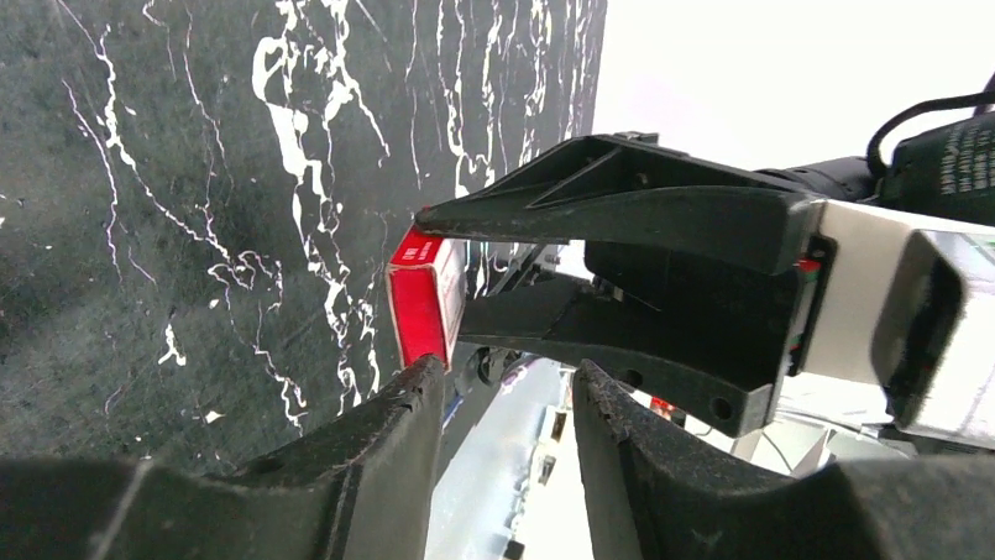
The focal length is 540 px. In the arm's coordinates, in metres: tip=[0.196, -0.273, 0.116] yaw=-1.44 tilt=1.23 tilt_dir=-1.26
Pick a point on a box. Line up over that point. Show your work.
Box: at (427, 265)
Where the gripper would land: (208, 284)
Offset right in the picture ≈ 0.017 m
Offset up in the picture ≈ 0.015 m
Picture right, in the arm's axes = (cos(yaw), sin(yaw)) = (cos(-1.44), sin(-1.44)) = (0.130, -0.991)
Picture up, in the arm's axes = (-sin(yaw), cos(yaw)) = (0.991, 0.130)
Move = offset right × picture right + offset up × picture up = 0.017 × (0.130, -0.991) + 0.015 × (0.991, 0.130) = (0.017, -0.015) m
Goal = tip + move = (0.196, -0.273) + (0.017, -0.015) = (0.213, -0.288) m
Length of the move = √(0.017² + (-0.015)²) = 0.023 m
Lined up before the move (within 0.02 m)? 0.023 ≥ 0.02, so no
